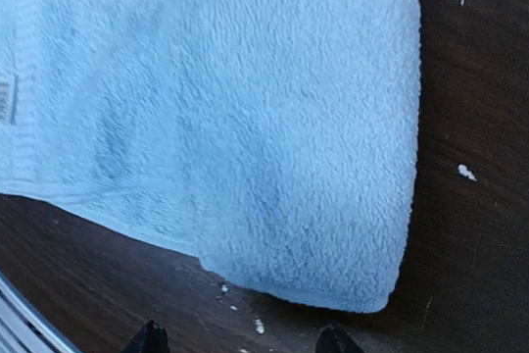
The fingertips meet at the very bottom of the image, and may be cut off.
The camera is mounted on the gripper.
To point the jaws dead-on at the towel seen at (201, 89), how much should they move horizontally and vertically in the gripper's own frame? Move 0.5 in left and 2.6 in up.
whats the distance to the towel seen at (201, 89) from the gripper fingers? 3.1 in in a straight line.
